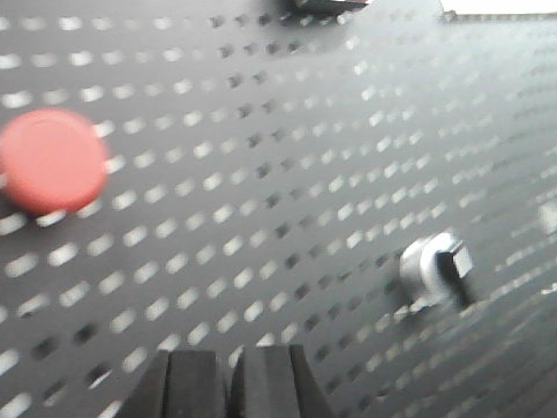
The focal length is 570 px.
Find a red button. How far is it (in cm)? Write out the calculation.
Location: (51, 162)
Endpoints: (0, 187), (101, 137)
Apparent size = √((101 − 0)² + (187 − 137)²) = 113 px
Actual size ≈ 4.0 cm
Distance = focal length × actual size / apparent size = 570 × 4.0 / 113 = 20.2 cm
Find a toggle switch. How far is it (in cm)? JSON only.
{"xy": [438, 271], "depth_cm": 31.1}
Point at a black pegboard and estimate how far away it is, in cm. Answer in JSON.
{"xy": [253, 164], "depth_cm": 27.8}
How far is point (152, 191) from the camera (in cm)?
24.3
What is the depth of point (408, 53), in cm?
37.0
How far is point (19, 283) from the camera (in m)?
0.205
